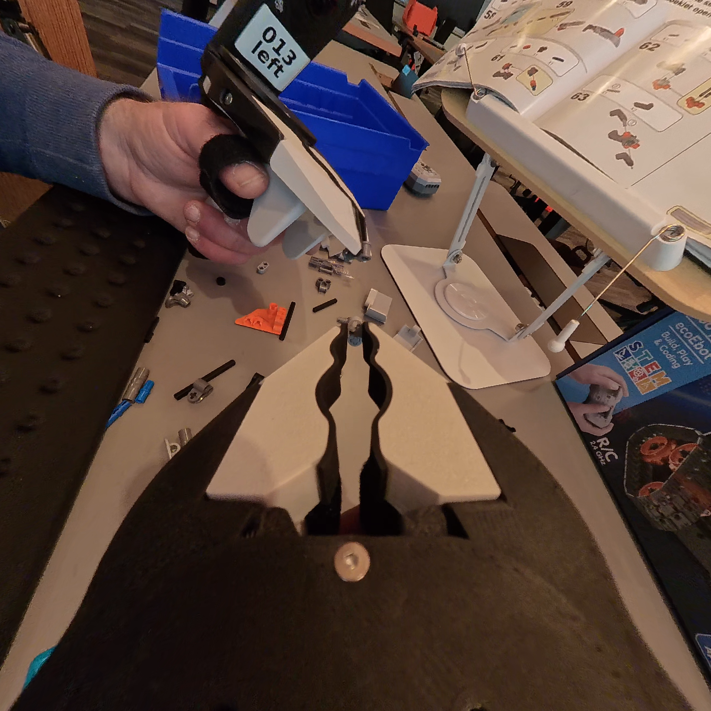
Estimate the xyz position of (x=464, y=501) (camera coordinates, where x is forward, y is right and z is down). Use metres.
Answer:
(0.063, 0.023, 0.031)

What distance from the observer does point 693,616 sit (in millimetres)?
218

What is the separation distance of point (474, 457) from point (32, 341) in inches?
9.31

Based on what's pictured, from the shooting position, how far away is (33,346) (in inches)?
6.65

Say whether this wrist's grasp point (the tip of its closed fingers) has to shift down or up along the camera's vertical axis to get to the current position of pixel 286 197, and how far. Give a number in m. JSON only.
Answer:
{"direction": "up", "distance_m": 0.071}

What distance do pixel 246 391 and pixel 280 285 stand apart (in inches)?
8.94

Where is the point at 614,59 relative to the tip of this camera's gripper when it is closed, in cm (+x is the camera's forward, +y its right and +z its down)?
(8.0, 20.1, -21.6)

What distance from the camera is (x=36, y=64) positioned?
0.671ft

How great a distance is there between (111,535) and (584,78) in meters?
0.443

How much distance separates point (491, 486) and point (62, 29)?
81.4 cm

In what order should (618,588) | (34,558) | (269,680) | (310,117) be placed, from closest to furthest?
(269,680)
(34,558)
(618,588)
(310,117)

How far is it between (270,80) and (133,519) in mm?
272

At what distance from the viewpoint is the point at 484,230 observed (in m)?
0.552

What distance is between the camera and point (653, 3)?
0.224 metres

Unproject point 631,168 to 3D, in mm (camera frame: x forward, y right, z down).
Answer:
(204, 188, -128)

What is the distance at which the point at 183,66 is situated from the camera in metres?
0.384

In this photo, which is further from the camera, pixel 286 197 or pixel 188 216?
pixel 188 216

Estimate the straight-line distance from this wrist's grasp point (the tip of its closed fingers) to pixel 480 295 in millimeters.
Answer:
297

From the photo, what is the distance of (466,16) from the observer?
448.8 centimetres

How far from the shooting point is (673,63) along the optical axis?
21.3 centimetres

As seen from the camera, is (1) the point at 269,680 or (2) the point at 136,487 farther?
(2) the point at 136,487

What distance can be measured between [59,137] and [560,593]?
34.9 centimetres

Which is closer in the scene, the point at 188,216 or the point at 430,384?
the point at 430,384

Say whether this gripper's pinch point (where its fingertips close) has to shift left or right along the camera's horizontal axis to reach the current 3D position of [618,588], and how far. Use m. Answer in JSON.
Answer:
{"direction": "right", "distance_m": 0.201}

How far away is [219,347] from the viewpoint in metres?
0.235

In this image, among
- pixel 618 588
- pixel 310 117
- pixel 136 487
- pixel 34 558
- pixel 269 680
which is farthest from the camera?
pixel 310 117

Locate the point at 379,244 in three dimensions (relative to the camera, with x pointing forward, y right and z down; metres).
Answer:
(0.405, 0.033, -0.151)
